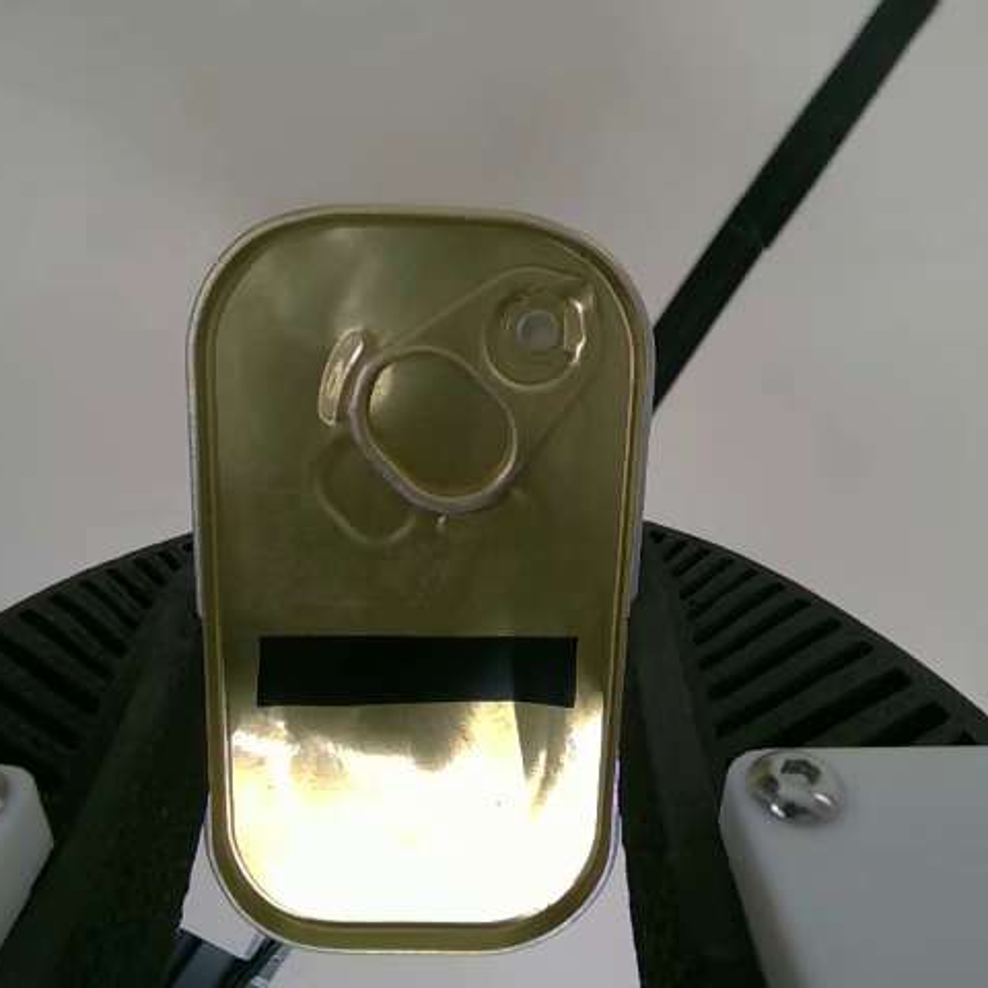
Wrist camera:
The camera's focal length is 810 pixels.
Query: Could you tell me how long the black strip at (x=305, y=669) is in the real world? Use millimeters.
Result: 39 mm
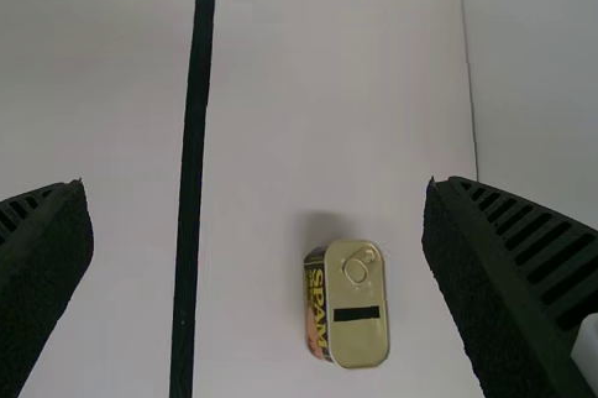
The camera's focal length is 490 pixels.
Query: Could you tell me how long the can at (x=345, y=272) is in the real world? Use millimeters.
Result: 98 mm
